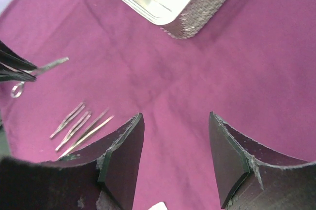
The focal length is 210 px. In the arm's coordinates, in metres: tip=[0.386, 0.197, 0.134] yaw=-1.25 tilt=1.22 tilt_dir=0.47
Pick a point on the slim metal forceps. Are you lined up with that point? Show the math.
Slim metal forceps: at (46, 67)
Spot straight below the gripper: (214, 135)
Offset right in the image ≈ -0.276 m
Offset up in the image ≈ 0.121 m
Image right, in the arm's axes = (cos(yaw), sin(yaw)) = (cos(-1.25), sin(-1.25)) = (0.315, -0.949)
Image up, in the arm's axes = (-sin(yaw), cos(yaw)) = (0.949, 0.315)
Move = offset right * image right + offset up * image up = -0.276 * (0.315, -0.949) + 0.121 * (0.949, 0.315) = (0.028, 0.300) m
Target = tip + move = (0.386, 0.197) + (0.028, 0.300) = (0.414, 0.497) m
Distance to move = sqrt(0.028^2 + 0.300^2) = 0.301 m
Lined up (within 0.02 m)? 0.301 >= 0.02, so no
